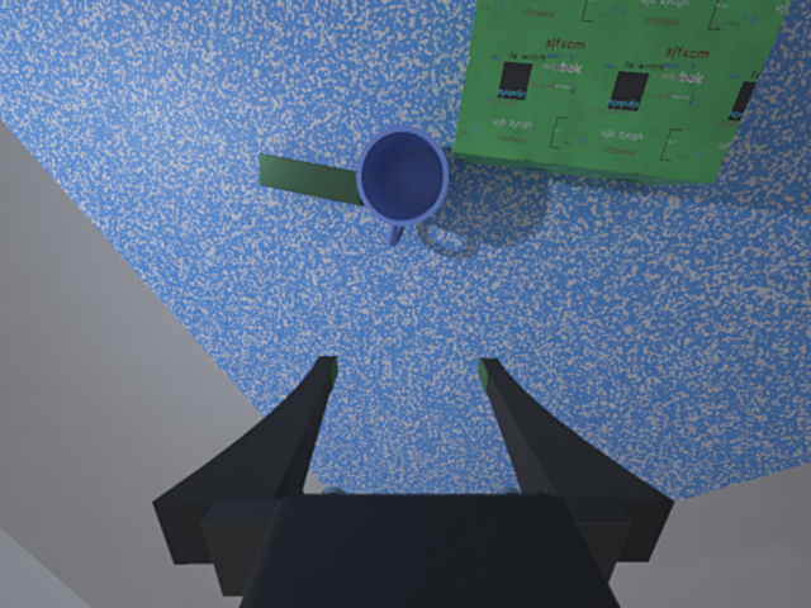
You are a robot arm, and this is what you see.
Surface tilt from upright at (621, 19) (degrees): 90
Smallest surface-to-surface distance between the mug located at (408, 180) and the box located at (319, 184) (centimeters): 0.6
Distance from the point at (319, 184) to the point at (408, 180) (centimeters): 10.0
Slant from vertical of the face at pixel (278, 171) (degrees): 90
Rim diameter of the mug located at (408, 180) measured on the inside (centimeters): 7.9
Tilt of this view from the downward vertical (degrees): 22
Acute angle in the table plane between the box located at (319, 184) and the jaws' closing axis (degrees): 9
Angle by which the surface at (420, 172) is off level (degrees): 0
